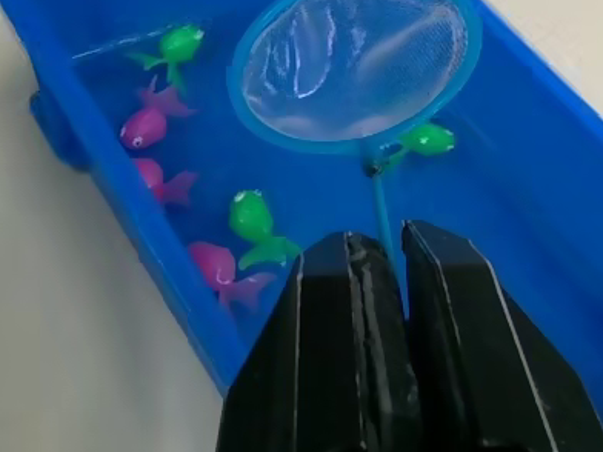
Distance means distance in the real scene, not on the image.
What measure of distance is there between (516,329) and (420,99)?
4.60 inches

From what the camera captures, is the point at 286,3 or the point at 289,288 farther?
the point at 286,3

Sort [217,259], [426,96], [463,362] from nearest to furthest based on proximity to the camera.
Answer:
1. [463,362]
2. [426,96]
3. [217,259]

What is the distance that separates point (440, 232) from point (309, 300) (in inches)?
0.91

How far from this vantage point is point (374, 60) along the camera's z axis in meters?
0.180

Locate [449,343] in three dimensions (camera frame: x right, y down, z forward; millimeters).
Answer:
(16, 12, 64)

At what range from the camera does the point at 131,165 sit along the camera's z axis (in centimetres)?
21.6

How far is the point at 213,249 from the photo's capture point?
246mm

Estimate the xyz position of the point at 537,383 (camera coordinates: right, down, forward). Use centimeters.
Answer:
(2.4, 1.6, 6.1)

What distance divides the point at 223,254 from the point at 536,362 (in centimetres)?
19.0

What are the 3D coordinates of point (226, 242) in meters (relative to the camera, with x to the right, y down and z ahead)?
(-0.031, 0.007, 0.255)

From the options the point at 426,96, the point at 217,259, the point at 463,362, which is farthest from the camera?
the point at 217,259

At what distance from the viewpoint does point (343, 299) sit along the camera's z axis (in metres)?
0.071

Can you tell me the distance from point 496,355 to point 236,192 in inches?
8.22

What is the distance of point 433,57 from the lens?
175 millimetres

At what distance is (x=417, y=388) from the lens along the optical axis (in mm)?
64

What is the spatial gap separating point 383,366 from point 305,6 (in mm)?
152

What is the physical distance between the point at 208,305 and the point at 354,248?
12.2cm

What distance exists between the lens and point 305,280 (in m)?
0.074

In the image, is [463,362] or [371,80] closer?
[463,362]

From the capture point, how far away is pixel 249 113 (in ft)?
0.609

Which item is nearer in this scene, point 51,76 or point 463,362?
point 463,362

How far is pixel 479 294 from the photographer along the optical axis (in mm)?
70
